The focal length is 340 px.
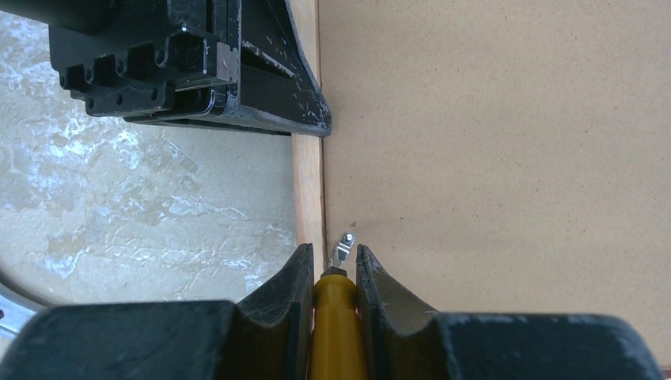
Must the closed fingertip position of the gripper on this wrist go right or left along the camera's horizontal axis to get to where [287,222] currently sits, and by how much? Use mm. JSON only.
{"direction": "left", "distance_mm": 30}

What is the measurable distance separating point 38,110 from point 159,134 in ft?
0.211

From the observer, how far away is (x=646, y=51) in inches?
7.55

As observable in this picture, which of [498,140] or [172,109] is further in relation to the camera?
[498,140]

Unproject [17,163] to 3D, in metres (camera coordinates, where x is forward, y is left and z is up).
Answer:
(0.188, 0.180, 0.017)

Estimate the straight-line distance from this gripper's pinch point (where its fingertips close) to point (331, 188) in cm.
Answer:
5.6

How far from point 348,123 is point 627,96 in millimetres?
162

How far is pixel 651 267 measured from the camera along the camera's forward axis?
0.218m

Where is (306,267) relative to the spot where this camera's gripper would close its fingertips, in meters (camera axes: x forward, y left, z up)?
(-0.037, 0.010, 0.003)

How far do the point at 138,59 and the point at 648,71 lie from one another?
0.254m

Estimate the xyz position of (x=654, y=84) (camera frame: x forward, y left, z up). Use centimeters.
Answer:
(19.6, -18.0, 6.4)

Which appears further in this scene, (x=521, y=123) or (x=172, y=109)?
(x=521, y=123)

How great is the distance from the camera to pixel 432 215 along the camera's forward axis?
0.201 metres

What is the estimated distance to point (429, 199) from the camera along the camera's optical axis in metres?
0.200

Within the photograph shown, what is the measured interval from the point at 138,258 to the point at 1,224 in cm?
7.6

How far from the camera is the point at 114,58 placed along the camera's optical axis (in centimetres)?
10.1

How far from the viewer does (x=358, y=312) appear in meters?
0.107

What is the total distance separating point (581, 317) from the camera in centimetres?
3.4

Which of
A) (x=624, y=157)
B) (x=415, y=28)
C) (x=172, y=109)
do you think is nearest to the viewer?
(x=172, y=109)

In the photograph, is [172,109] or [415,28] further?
[415,28]

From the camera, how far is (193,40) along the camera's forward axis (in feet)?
0.279

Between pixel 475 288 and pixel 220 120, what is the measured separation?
0.583 feet

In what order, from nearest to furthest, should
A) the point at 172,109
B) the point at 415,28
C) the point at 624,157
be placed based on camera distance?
the point at 172,109, the point at 415,28, the point at 624,157

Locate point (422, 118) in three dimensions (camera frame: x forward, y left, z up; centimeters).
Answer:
(19.0, -4.4, 4.2)

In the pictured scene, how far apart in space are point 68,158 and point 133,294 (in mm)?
86

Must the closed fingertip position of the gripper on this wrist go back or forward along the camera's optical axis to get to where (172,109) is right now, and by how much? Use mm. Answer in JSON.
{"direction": "back", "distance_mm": 42}

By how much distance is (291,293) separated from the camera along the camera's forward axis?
0.090 meters
